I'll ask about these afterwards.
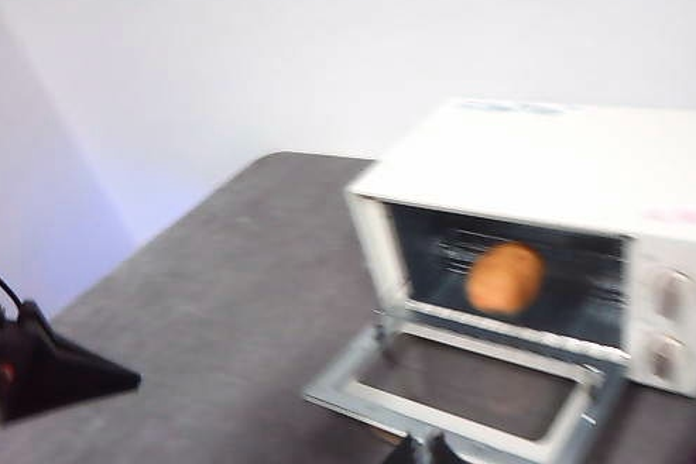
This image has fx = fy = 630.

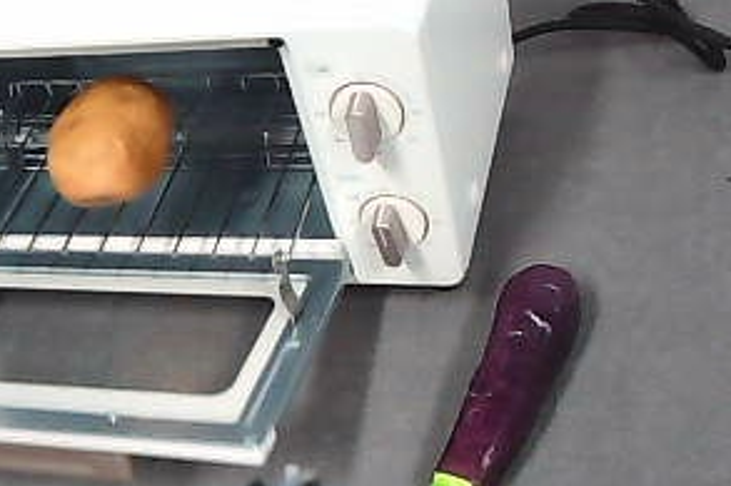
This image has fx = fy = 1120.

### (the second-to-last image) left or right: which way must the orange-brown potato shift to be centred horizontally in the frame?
left

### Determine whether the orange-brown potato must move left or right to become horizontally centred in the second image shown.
right

